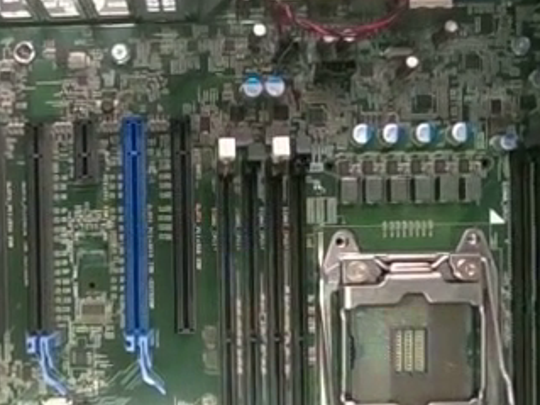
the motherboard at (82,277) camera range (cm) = 27.8
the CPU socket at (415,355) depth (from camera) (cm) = 29.3
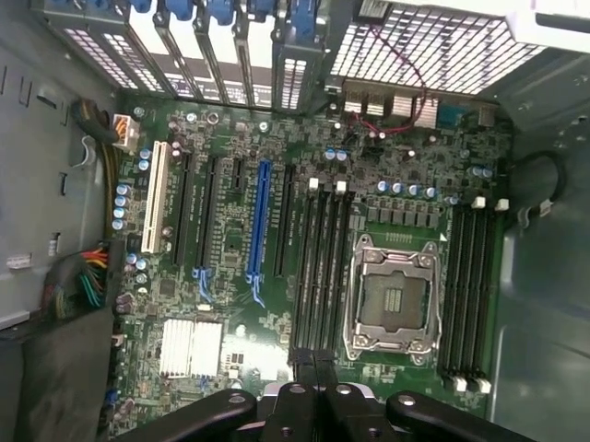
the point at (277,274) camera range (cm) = 29.2
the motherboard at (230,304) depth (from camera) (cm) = 29.1
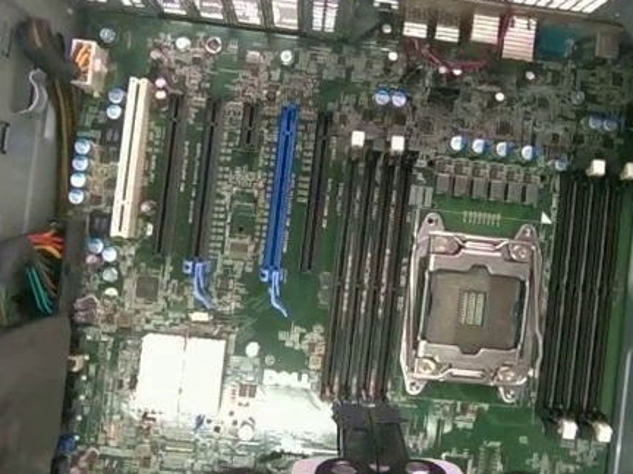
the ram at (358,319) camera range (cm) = 32.7
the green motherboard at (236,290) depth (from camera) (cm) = 32.5
